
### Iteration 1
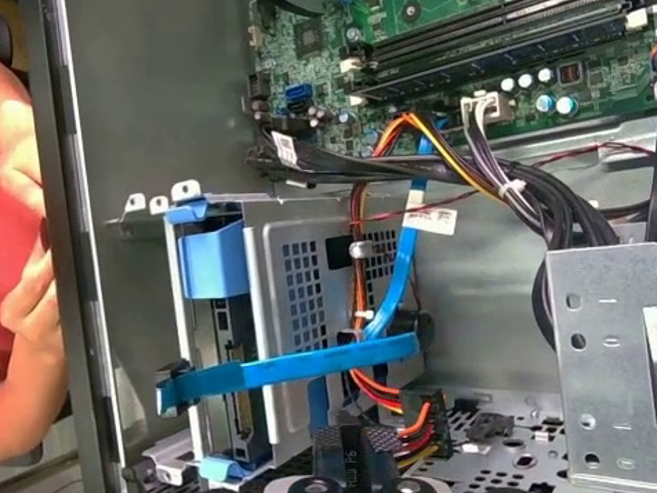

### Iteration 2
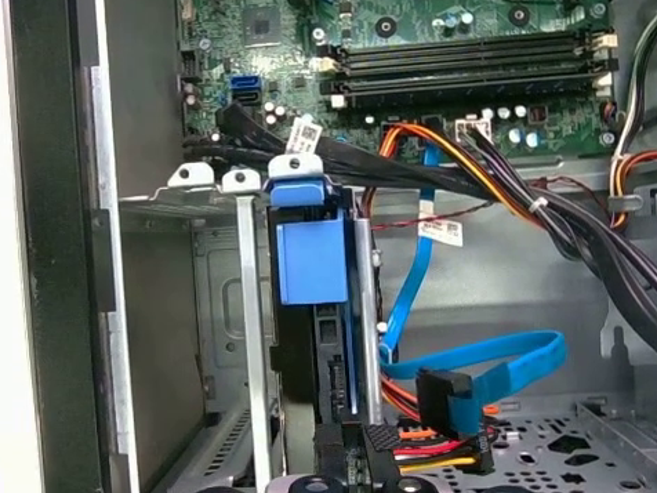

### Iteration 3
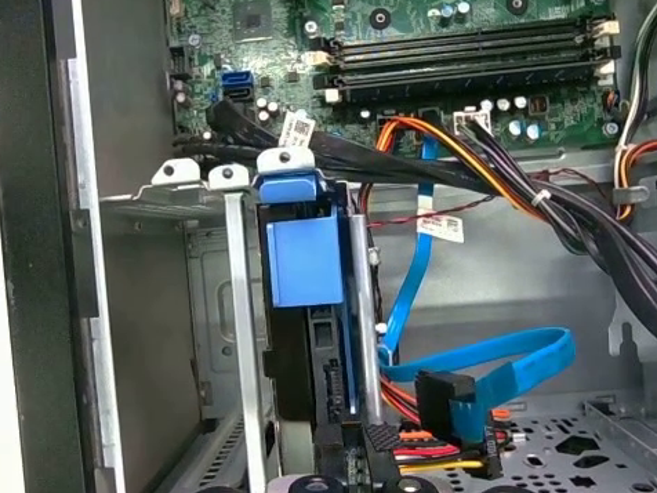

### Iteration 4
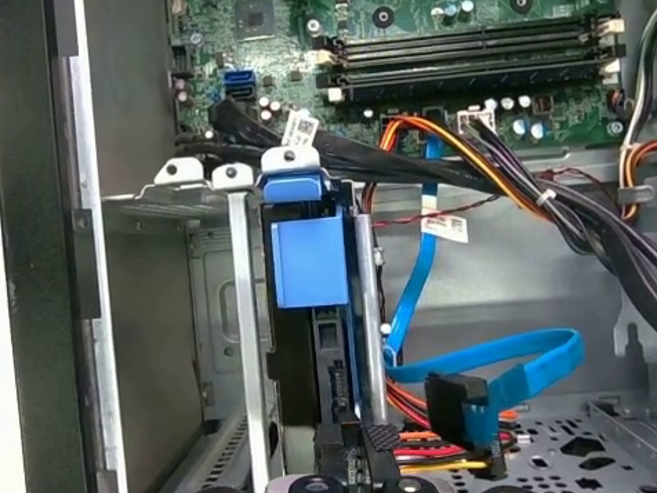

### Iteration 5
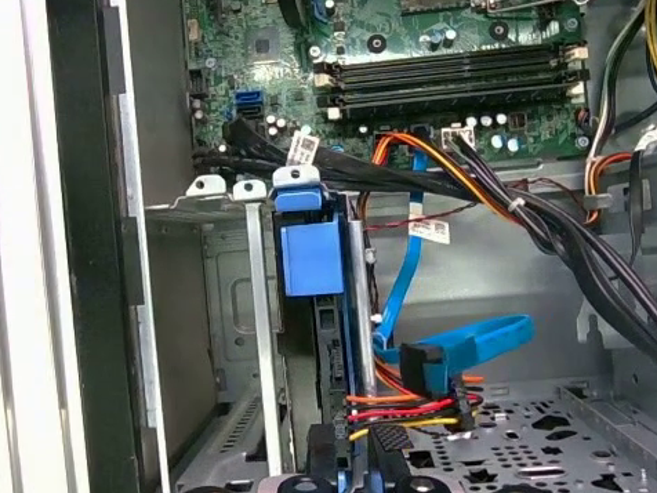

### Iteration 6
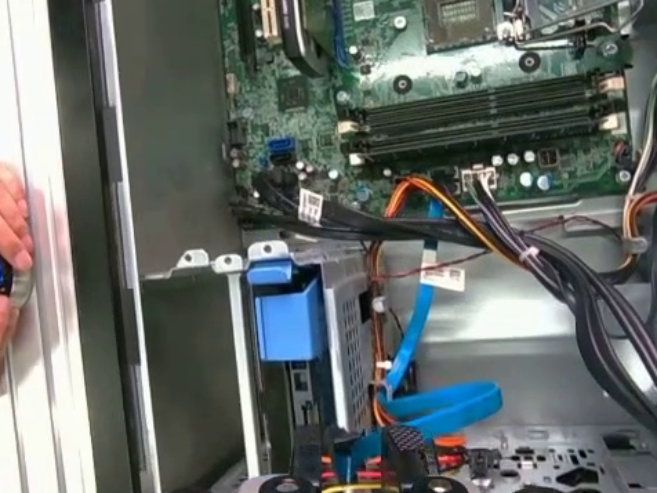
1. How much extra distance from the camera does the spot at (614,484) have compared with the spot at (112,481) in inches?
2.2 inches
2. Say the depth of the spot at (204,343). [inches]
12.6 inches
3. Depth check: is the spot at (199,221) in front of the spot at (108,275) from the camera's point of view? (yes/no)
no
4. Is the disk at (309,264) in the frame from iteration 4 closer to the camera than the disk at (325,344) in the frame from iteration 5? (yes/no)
yes
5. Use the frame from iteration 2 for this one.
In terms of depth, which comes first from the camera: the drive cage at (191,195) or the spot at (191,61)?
the drive cage at (191,195)
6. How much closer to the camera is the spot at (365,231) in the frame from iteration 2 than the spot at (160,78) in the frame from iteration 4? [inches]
3.7 inches
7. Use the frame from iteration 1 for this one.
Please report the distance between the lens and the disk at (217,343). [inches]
8.9 inches
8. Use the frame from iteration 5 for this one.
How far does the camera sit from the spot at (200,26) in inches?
13.6 inches
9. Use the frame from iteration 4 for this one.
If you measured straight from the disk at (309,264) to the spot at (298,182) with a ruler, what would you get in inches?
1.0 inches
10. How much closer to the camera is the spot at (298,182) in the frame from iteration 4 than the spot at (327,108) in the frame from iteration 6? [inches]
7.8 inches
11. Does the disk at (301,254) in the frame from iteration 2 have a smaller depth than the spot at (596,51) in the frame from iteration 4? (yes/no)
yes
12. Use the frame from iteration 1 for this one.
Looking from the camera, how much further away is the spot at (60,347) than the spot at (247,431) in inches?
11.4 inches
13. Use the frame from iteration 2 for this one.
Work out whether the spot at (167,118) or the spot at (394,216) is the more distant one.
the spot at (394,216)
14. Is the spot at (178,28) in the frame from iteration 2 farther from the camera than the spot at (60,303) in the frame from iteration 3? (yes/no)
yes
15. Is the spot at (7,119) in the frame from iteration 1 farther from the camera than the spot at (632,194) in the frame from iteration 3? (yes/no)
yes
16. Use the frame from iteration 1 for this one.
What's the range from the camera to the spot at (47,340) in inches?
19.6 inches
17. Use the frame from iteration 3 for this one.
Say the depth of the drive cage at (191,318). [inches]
12.6 inches
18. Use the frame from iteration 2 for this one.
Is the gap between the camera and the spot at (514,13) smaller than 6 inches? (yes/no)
no
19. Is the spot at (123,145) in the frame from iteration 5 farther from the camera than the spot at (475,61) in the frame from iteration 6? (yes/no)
no
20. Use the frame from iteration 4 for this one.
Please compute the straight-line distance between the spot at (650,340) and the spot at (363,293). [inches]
6.5 inches
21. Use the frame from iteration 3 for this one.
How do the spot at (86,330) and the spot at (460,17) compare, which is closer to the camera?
the spot at (86,330)
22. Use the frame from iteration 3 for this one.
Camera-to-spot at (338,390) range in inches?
6.8 inches
